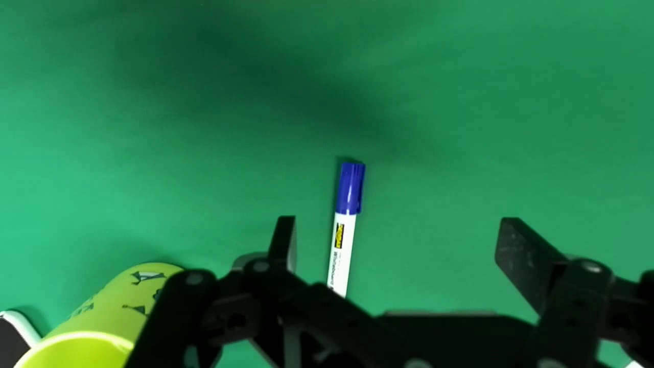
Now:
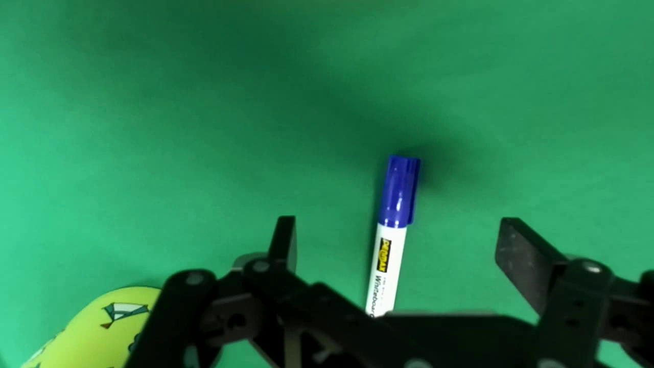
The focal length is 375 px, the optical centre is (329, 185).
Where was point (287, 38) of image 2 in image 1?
[268, 78]
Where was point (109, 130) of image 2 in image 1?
[138, 143]
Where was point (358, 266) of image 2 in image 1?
[321, 244]
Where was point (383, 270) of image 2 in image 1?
[339, 247]
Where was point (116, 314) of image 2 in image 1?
[141, 277]
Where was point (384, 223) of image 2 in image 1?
[339, 211]
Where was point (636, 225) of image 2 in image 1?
[528, 214]
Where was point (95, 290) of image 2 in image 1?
[121, 264]
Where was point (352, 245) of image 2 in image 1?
[317, 229]
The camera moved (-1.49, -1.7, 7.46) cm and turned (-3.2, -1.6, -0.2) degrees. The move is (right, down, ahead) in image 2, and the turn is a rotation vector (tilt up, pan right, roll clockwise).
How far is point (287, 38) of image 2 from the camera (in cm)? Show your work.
In image 1: (268, 78)
Lens distortion: small
Without the rotation = (268, 78) rotated by (3.2, 1.6, 0.2) degrees = (278, 55)
Parallax in y = 55 - 38 = 17 px
Pixels from centre = 55 - 185 = -130 px
Depth = (focal length · move down - pixels from centre · move ahead) / parallax = (375 · (-1.7) - (-130) · 7.46) / 17 = (-637.5 - (-969.8)) / 17 = 332.3 / 17 = 19.5 cm
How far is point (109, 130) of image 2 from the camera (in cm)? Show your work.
In image 1: (138, 143)
Lens distortion: small
Without the rotation = (138, 143) rotated by (3.2, 1.6, 0.2) degrees = (150, 122)
Parallax in x = 150 - 109 = 41 px
Pixels from centre = 150 - 329 = -179 px
Depth = (focal length · move right - pixels from centre · move ahead) / parallax = (375 · (-1.49) - (-179) · 7.46) / 41 = (-558.75 - (-1335.34)) / 41 = 776.59 / 41 = 18.9 cm
